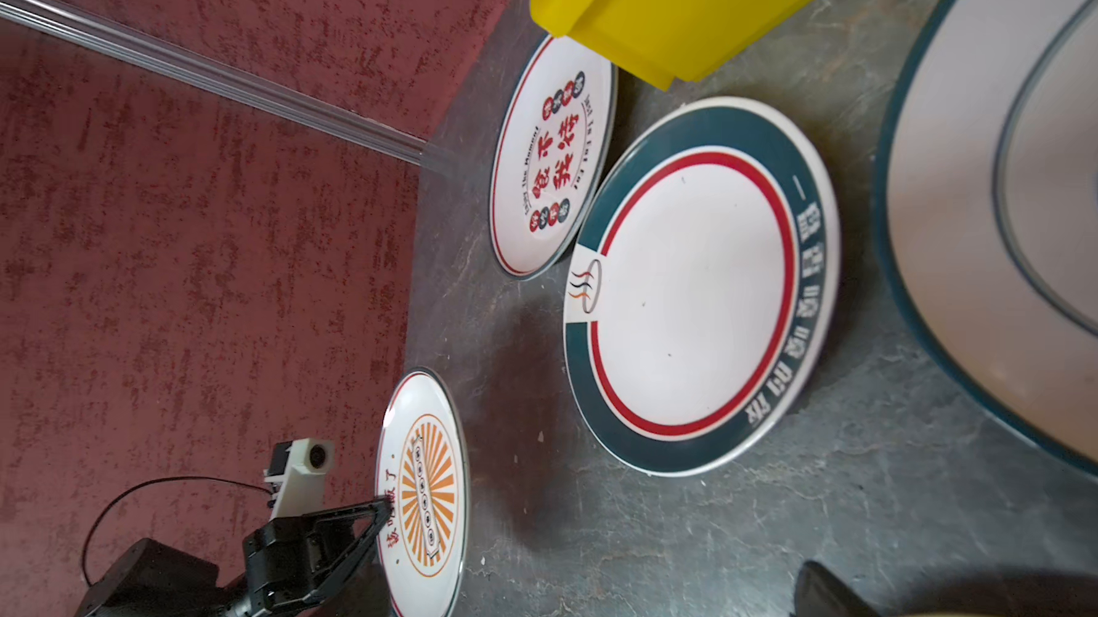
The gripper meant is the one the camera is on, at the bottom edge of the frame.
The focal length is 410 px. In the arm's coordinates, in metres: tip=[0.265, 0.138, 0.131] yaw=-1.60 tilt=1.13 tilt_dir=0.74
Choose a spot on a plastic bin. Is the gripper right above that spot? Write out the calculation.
Plastic bin: pixel (667, 37)
Spot straight below the gripper: (829, 538)
Error right in the picture ~ -0.023 m
Error up in the picture ~ 0.216 m
Picture right, in the arm's axes = (cos(yaw), sin(yaw)) = (cos(-1.60), sin(-1.60)) = (-0.029, -1.000)
Picture up, in the arm's axes = (-sin(yaw), cos(yaw)) = (1.000, -0.029)
Move = error right * picture right + error up * picture up = -0.023 * (-0.029, -1.000) + 0.216 * (1.000, -0.029) = (0.217, 0.017) m
New position = tip + move = (0.265, 0.138) + (0.217, 0.017) = (0.482, 0.155) m
Distance to move = sqrt(0.217**2 + 0.017**2) = 0.218 m
Lined up (within 0.02 m)? 0.218 >= 0.02, so no
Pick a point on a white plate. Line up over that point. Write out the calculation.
White plate: pixel (421, 471)
Spot straight below the gripper: (829, 538)
Error right in the picture ~ -0.264 m
Error up in the picture ~ 0.021 m
Picture right, in the arm's axes = (cos(yaw), sin(yaw)) = (cos(-1.60), sin(-1.60)) = (-0.029, -1.000)
Picture up, in the arm's axes = (-sin(yaw), cos(yaw)) = (1.000, -0.029)
Move = error right * picture right + error up * picture up = -0.264 * (-0.029, -1.000) + 0.021 * (1.000, -0.029) = (0.029, 0.263) m
New position = tip + move = (0.265, 0.138) + (0.029, 0.263) = (0.294, 0.401) m
Distance to move = sqrt(0.029**2 + 0.263**2) = 0.265 m
Lined up to begin with (within 0.02 m)? 0.265 >= 0.02, so no
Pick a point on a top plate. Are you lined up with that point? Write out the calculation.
Top plate: pixel (704, 258)
Spot straight below the gripper: (829, 538)
Error right in the picture ~ -0.041 m
Error up in the picture ~ 0.123 m
Picture right, in the arm's axes = (cos(yaw), sin(yaw)) = (cos(-1.60), sin(-1.60)) = (-0.029, -1.000)
Picture up, in the arm's axes = (-sin(yaw), cos(yaw)) = (1.000, -0.029)
Move = error right * picture right + error up * picture up = -0.041 * (-0.029, -1.000) + 0.123 * (1.000, -0.029) = (0.124, 0.037) m
New position = tip + move = (0.265, 0.138) + (0.124, 0.037) = (0.389, 0.175) m
Distance to move = sqrt(0.124**2 + 0.037**2) = 0.129 m
Lined up (within 0.02 m)? 0.129 >= 0.02, so no
